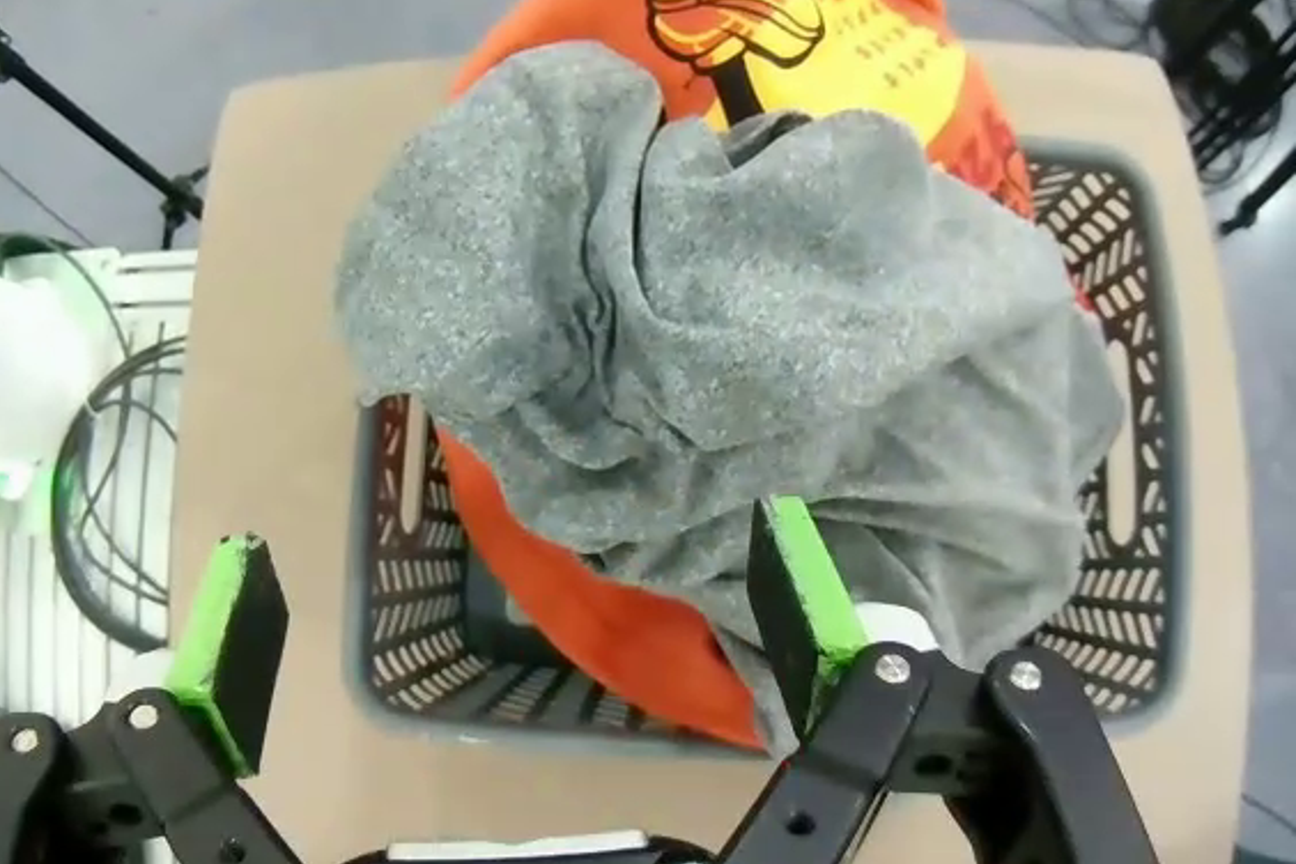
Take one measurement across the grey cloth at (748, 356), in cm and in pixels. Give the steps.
Actual size ~ 14.0 cm
Opposite edges: (581, 552), (923, 154)
Size in pixels = sqrt((923 - 581)**2 + (552 - 154)**2) = 525 px
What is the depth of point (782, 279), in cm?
18.8
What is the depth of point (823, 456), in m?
0.206
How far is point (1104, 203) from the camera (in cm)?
29.4
